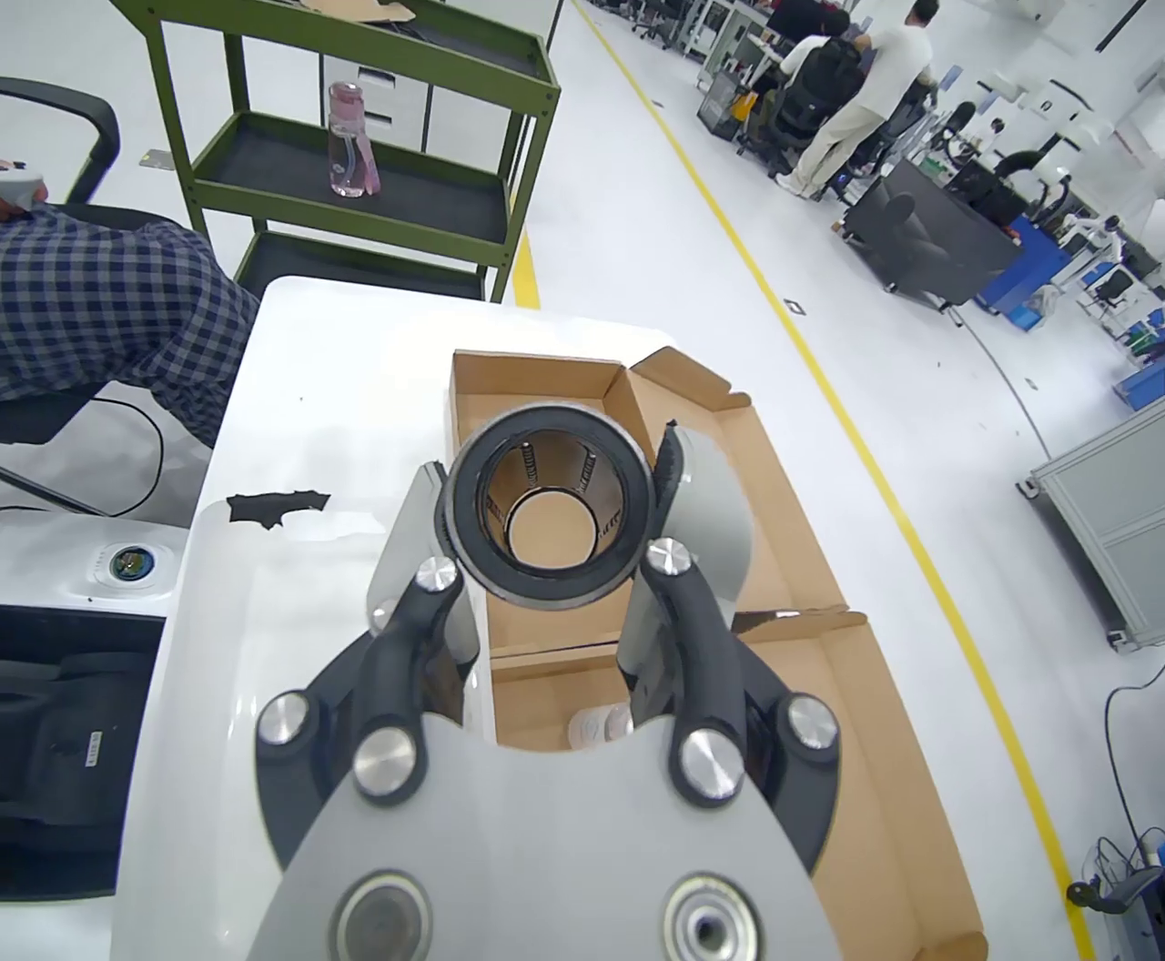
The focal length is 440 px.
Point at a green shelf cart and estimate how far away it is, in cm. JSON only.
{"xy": [437, 197], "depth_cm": 103.9}
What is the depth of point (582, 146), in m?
2.385
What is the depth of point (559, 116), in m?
2.519
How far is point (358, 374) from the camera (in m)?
0.504
